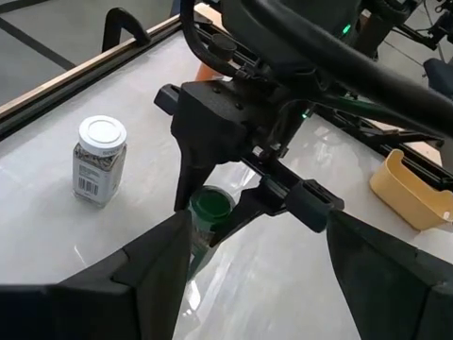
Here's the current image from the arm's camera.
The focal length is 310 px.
### which direction does the white-lidded jar at <99, 150> need to be dragged to reach the green-lidded jar at <210, 202>, right or left?
right

### Relative to the gripper, is the lid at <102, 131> on the right or the left in this photo?
left

### Considering only the image's vertical axis, to reach the white-lidded jar at <99, 150>, which way does the green-lidded jar at <210, 202> need to move?
up

